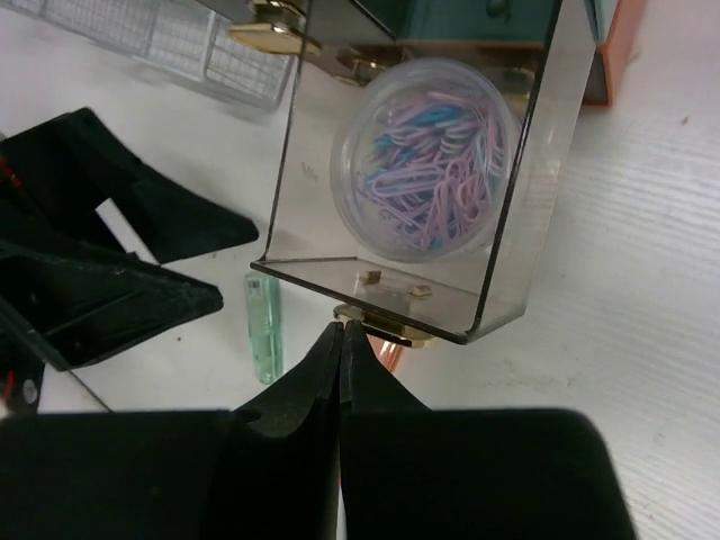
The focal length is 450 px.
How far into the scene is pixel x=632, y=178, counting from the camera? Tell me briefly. Pixel x=632, y=178 sits 213 mm from the camera.
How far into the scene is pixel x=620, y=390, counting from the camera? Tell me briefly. Pixel x=620, y=390 sits 217 mm from the camera.
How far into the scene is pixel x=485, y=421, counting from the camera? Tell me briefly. Pixel x=485, y=421 sits 33 mm from the camera.
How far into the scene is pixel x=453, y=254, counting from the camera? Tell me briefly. Pixel x=453, y=254 sits 139 mm from the camera.
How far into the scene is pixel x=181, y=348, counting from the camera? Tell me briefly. Pixel x=181, y=348 sits 398 mm from the camera.
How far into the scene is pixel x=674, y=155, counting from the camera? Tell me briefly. Pixel x=674, y=155 sits 204 mm from the camera.
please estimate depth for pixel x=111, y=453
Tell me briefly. Relative to the camera, pixel x=111, y=453 sits at a depth of 32 mm.
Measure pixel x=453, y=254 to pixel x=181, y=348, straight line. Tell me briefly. A straight line from pixel x=453, y=254 to pixel x=181, y=348 would be 329 mm long.
